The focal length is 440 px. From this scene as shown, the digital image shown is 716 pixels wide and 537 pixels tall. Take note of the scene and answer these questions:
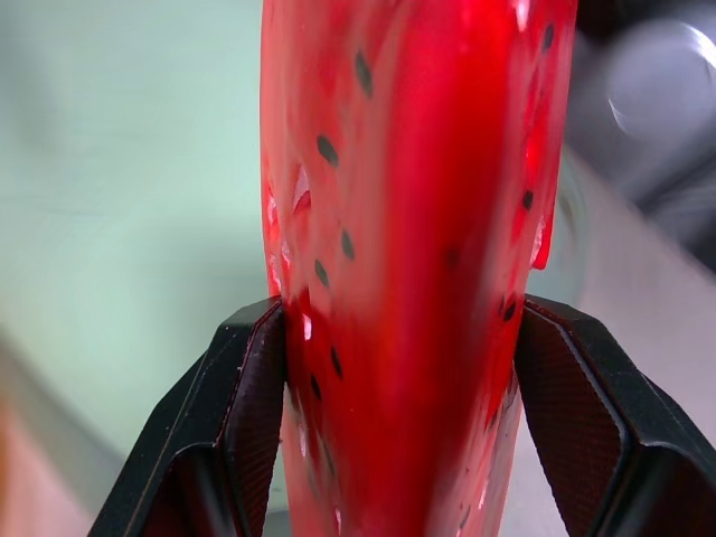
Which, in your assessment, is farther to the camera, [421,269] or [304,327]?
[304,327]

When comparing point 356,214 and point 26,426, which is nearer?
point 356,214

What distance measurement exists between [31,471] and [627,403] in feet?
0.611

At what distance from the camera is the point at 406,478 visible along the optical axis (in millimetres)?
70

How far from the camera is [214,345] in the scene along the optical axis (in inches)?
2.97

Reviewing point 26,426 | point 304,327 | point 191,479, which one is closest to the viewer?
point 191,479

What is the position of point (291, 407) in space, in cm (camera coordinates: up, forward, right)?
(-2.9, 9.4, -1.4)

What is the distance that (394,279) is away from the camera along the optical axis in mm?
62

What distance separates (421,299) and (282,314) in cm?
3.8

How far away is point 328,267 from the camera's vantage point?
71mm

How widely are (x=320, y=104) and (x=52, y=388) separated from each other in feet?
0.506

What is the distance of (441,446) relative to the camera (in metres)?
0.069

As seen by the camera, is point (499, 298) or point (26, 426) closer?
point (499, 298)

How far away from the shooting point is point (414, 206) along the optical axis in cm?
5.9

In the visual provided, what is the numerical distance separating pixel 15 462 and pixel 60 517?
0.085ft

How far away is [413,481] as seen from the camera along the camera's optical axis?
7.0cm

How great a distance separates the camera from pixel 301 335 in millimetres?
83

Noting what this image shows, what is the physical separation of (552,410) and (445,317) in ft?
0.101

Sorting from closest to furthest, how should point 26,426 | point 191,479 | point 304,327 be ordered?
point 191,479 → point 304,327 → point 26,426

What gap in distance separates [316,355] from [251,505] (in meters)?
0.026

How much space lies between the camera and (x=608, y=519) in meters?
0.063

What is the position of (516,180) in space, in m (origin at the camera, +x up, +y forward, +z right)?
(0.013, 0.063, 0.023)

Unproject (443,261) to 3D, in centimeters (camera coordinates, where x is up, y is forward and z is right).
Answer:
(0.1, 6.0, 1.2)
